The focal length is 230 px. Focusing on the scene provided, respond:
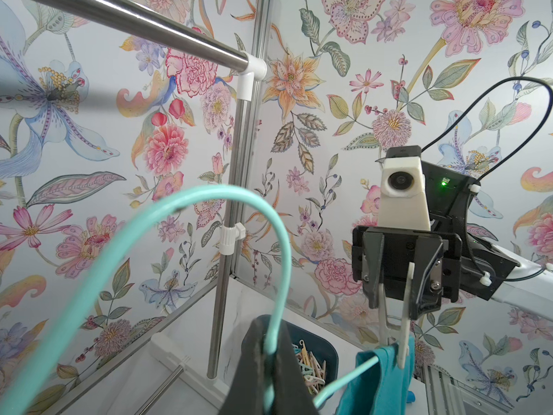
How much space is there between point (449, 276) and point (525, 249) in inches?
21.86

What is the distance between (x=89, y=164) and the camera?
0.432m

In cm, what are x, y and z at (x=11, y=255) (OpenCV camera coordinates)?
(-43.4, 7.3, 36.9)

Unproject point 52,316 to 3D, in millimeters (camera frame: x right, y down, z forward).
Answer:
(-446, 202, 453)

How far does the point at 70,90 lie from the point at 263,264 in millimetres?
752

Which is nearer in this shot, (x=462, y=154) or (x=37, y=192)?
(x=37, y=192)

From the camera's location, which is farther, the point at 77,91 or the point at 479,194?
the point at 479,194

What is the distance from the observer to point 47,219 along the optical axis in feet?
1.312

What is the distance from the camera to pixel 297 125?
758 mm

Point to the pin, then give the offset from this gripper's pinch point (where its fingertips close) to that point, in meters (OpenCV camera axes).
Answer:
(406, 323), offset (0.103, 0.035, 0.088)

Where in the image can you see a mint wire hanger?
(193, 194)

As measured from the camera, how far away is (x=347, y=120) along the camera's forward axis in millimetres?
689

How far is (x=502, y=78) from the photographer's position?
0.528 meters

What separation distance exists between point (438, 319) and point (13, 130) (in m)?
1.024

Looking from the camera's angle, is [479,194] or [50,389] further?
[479,194]

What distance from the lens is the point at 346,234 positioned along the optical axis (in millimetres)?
767

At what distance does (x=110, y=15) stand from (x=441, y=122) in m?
0.690

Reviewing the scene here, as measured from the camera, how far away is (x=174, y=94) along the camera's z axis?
21.45 inches

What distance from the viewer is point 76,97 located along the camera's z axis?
0.383 meters
